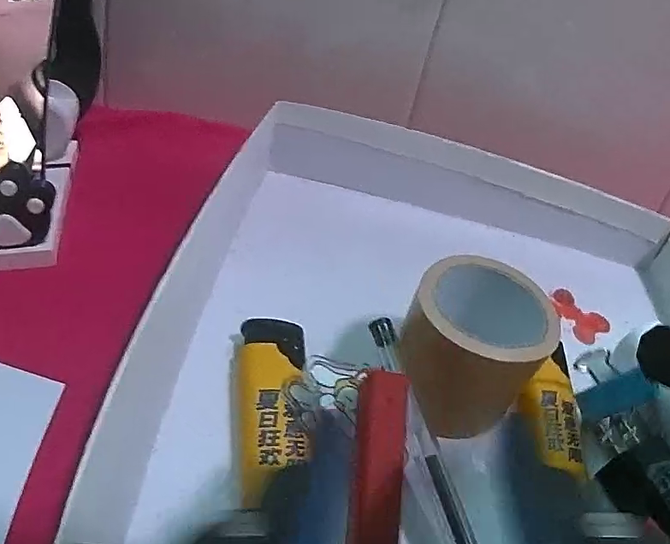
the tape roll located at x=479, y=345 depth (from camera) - 6.1 inches.
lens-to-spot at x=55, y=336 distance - 7.3 inches.
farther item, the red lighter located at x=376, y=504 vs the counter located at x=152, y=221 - The counter.
